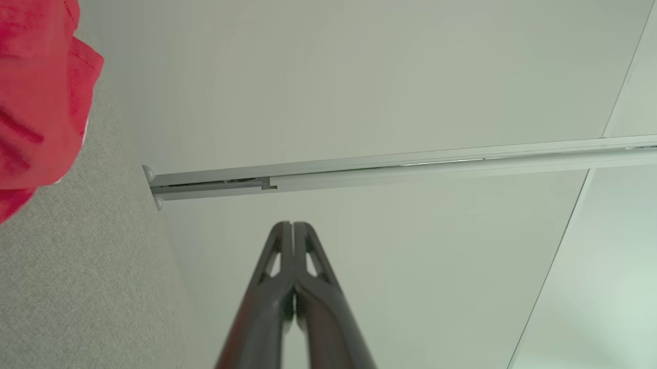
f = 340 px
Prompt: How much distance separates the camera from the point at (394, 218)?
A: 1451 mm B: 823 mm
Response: B: 823 mm

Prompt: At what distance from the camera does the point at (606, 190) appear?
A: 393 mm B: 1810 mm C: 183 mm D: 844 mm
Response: D: 844 mm

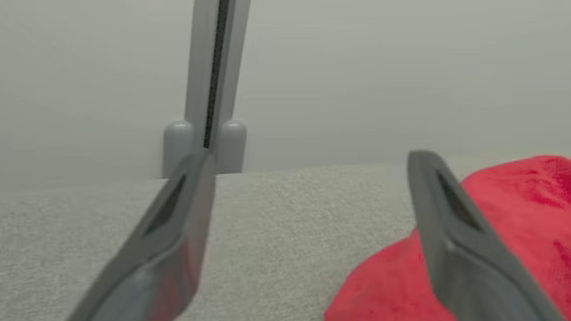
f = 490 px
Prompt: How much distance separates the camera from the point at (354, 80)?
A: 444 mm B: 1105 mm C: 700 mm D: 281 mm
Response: C: 700 mm

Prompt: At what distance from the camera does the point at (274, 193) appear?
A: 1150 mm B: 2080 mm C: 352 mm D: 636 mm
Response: C: 352 mm

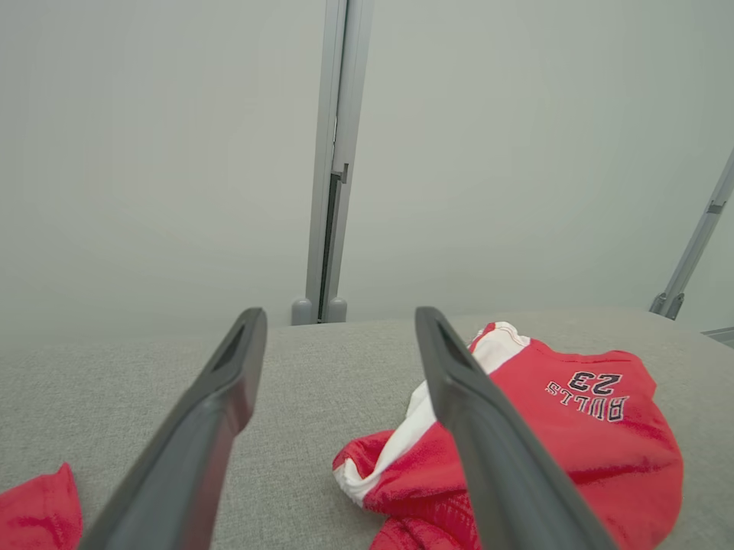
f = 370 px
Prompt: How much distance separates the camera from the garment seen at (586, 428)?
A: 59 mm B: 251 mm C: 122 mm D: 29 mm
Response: B: 251 mm

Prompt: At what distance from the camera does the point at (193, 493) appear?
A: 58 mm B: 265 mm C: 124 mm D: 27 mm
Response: A: 58 mm

